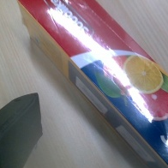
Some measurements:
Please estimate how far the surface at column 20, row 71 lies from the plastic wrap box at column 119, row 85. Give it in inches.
4.0 in or so.
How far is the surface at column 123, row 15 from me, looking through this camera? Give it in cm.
Looks like 21.6 cm.
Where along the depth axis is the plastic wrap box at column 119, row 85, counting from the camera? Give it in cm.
12.9 cm.
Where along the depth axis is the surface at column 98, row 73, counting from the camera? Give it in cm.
I'd say 13.2 cm.
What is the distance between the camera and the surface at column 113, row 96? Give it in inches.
The surface at column 113, row 96 sits about 5.0 in away.
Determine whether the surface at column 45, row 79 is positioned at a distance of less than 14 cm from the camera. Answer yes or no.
No.
